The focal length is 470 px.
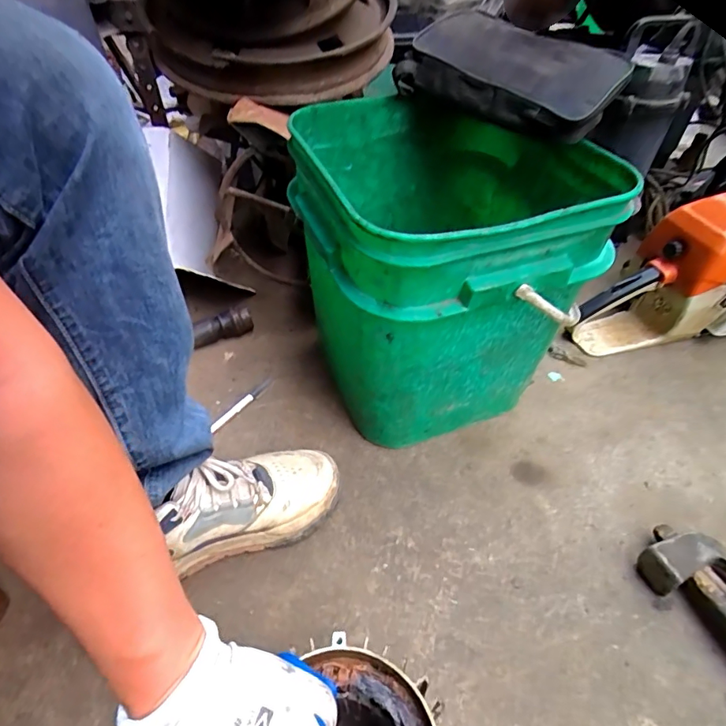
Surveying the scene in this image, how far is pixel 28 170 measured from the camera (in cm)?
25.5

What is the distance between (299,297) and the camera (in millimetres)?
801

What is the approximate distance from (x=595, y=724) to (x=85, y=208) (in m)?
0.57

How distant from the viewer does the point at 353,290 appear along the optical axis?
1.405 ft

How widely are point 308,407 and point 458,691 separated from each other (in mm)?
379

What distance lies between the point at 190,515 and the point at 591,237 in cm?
44.9

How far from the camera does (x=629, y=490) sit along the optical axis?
0.55m

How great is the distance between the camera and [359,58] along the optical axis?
0.57m

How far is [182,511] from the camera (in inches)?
17.32

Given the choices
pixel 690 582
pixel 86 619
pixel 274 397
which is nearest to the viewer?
pixel 86 619

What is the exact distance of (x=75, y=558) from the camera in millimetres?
250

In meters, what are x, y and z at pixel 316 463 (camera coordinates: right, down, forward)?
(-0.054, 0.117, 0.546)

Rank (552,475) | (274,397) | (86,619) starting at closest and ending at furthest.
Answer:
(86,619)
(552,475)
(274,397)

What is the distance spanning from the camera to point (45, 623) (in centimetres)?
47.6

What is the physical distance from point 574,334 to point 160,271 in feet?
1.93

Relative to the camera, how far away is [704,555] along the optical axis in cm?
45.5

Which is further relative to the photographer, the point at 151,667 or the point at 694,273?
the point at 694,273

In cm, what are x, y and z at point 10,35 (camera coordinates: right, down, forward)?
(-17.8, -16.5, 23.6)

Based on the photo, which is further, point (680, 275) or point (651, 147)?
point (651, 147)

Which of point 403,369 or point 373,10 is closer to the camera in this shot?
point 403,369

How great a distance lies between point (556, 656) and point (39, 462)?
0.47 metres

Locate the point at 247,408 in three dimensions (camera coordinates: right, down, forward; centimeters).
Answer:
(-16.4, 6.5, 66.6)

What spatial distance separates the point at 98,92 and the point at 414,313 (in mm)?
262
